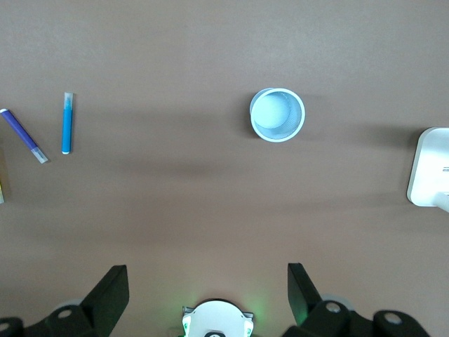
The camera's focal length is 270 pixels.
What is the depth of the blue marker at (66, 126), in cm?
57.1
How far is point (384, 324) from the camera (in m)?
0.092
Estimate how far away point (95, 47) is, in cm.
52.0
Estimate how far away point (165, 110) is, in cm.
55.3
